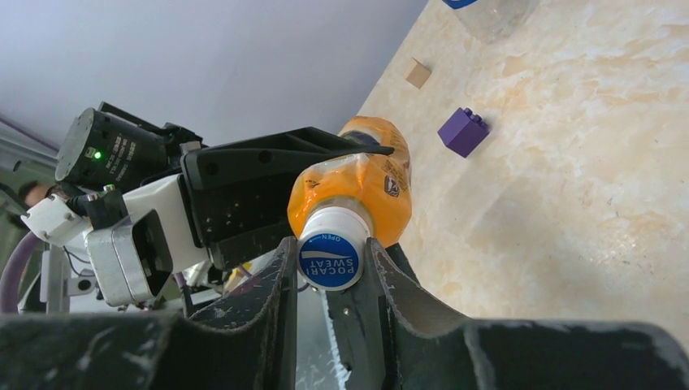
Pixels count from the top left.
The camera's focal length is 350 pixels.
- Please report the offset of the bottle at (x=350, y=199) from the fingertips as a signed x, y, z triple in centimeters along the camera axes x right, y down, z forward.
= (0.7, -1.9, 2.2)
